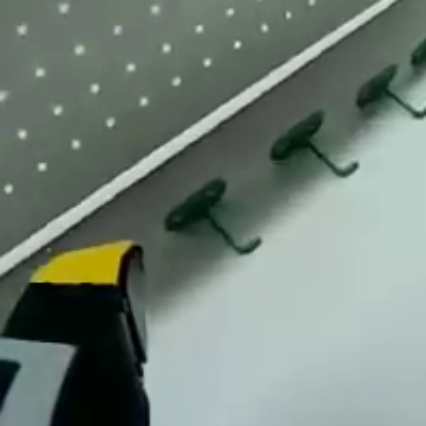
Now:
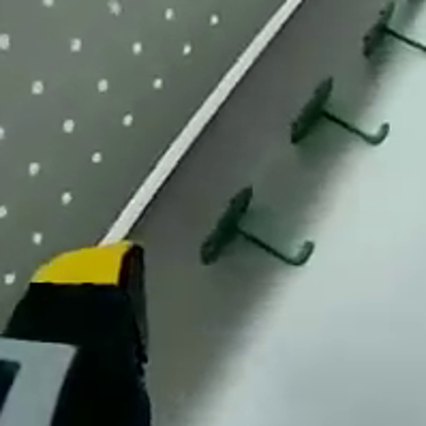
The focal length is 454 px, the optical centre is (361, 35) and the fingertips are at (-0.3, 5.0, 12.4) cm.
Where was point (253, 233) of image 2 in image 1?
[218, 220]
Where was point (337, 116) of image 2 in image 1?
[316, 147]
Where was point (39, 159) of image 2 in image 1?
[27, 128]
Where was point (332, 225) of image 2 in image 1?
[284, 231]
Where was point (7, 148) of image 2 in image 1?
[4, 111]
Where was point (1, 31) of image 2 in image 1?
[22, 21]
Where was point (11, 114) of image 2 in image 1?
[14, 86]
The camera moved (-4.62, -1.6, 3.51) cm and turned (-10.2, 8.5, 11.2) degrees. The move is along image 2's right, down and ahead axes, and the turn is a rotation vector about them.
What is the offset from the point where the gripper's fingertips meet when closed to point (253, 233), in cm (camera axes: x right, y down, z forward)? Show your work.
In image 1: (218, 220)
Lens distortion: significant, but it mostly cancels in the depth
Corrected for the turn = (218, 220) rotated by (10.2, -8.5, -11.2) degrees = (183, 169)
Disparity in x = 183 − 253 = -70 px
Pixels from centre = 183 − 361 = -178 px
Depth = (focal length × move right − pixels from centre × move ahead) / disparity = (454 × (-4.62) − (-178) × 3.51) / (-70) = (-2097.48 − (-624.78)) / (-70) = -1472.7 / (-70) = 21.0 cm
Right of the camera ≈ -5.5 cm
Down from the camera ≈ 10.1 cm
From the fingertips = (right, down, depth) − fingertips = (-5.5, 10.1, 21.0) − (-0.3, 5.0, 12.4) = (-5.2, 5.1, 8.6) cm
Between the fingers? no
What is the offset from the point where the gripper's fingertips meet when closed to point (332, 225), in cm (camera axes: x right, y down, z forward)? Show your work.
In image 1: (284, 231)
Lens distortion: significant, but it mostly cancels in the depth
Corrected for the turn = (284, 231) rotated by (10.2, -8.5, -11.2) degrees = (251, 163)
Disparity in x = 251 − 332 = -81 px
Pixels from centre = 251 − 361 = -110 px
Depth = (focal length × move right − pixels from centre × move ahead) / disparity = (454 × (-4.62) − (-110) × 3.51) / (-81) = (-2097.48 − (-386.1)) / (-81) = -1711.38 / (-81) = 21.1 cm
Right of the camera ≈ -1.4 cm
Down from the camera ≈ 9.5 cm
From the fingertips = (right, down, depth) − fingertips = (-1.4, 9.5, 21.1) − (-0.3, 5.0, 12.4) = (-1.1, 4.5, 8.7) cm
Between the fingers? no
